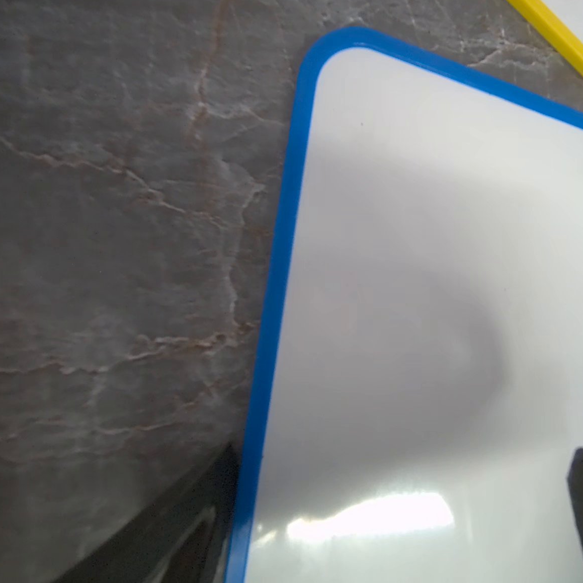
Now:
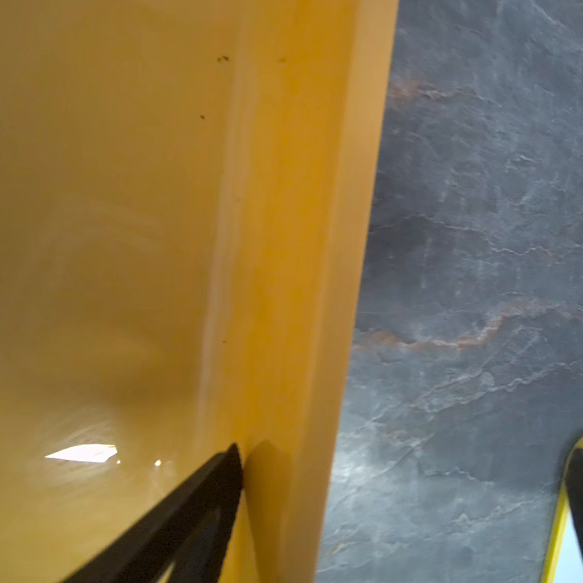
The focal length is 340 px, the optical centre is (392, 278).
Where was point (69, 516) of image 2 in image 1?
out of view
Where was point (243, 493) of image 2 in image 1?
moved
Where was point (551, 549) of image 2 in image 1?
out of view
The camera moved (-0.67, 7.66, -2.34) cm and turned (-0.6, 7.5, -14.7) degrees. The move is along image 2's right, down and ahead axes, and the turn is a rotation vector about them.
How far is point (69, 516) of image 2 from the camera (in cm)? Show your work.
Same point in image 1: out of view, so can't triangulate
Depth ≈ 10.6 cm
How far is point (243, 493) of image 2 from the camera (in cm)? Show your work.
Same point in image 1: it moved, so can't triangulate
Depth ≈ 9.4 cm
